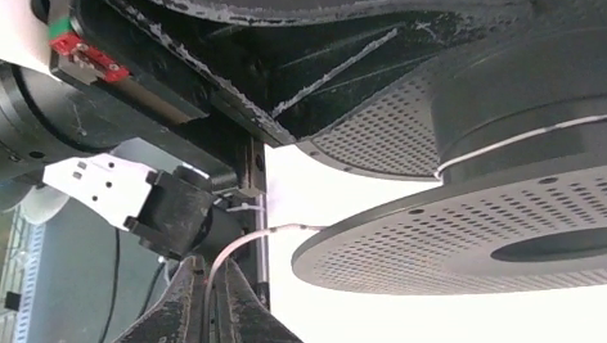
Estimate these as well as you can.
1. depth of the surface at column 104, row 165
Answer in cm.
Looks like 48.9 centimetres.
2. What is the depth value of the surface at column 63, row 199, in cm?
Its depth is about 89.6 centimetres.
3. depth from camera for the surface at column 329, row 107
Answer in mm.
Approximately 190 millimetres.
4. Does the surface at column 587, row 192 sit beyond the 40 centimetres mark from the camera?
nope
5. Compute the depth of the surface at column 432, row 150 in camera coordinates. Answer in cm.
The camera is 26.1 centimetres from the surface at column 432, row 150.
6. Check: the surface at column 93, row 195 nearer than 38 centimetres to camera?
nope
